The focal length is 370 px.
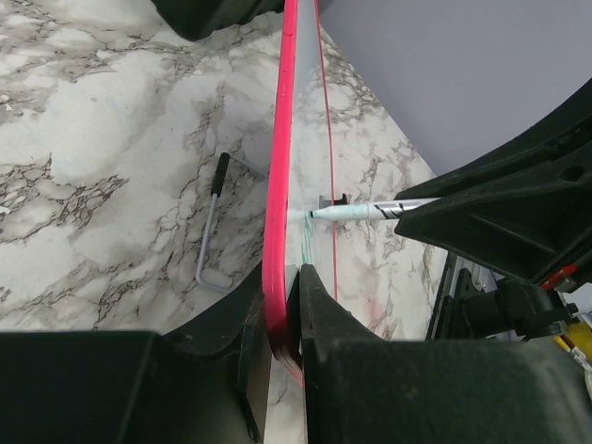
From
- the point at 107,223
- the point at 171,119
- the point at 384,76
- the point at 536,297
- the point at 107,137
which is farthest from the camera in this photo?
the point at 384,76

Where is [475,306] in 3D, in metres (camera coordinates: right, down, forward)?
(0.278, 0.130, 0.561)

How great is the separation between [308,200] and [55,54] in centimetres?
29.4

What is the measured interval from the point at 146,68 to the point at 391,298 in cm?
39.6

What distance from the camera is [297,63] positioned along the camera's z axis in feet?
0.55

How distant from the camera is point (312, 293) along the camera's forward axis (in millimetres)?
108

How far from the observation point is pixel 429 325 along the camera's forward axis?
51.3 centimetres

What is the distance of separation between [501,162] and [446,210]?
0.123 feet

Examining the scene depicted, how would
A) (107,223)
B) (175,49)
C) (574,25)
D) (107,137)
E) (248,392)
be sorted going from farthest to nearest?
(574,25) > (175,49) > (107,137) > (107,223) > (248,392)

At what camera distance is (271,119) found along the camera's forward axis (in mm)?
484

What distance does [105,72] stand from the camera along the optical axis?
13.72 inches

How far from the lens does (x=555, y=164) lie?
0.17m

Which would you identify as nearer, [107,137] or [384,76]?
[107,137]

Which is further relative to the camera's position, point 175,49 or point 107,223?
point 175,49

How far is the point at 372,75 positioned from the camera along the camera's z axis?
2.460 feet

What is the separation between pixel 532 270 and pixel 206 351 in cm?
19.1

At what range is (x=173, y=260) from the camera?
0.31 m

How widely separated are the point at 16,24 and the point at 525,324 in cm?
64.6

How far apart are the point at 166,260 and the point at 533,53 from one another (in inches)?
26.53

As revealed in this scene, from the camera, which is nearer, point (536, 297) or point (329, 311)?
point (329, 311)

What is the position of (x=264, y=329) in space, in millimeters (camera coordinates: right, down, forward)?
(-9, 31, 107)

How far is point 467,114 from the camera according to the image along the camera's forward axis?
708mm

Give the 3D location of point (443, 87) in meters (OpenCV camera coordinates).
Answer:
(0.283, -0.257, 0.703)
